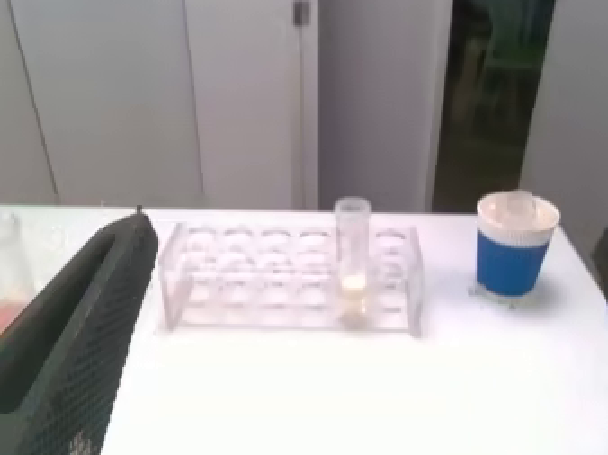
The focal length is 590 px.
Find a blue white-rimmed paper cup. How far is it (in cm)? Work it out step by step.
Location: (517, 225)
Edges: (518, 191), (518, 295)
Size in pixels = 295 − 191 = 104 px
Actual size ≈ 10.3 cm
Depth = focal length × actual size ÷ size in pixels = 590 × 10.3 ÷ 104 = 58.4 cm
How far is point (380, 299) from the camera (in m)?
0.557
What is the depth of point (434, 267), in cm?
63.8
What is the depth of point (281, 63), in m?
1.103
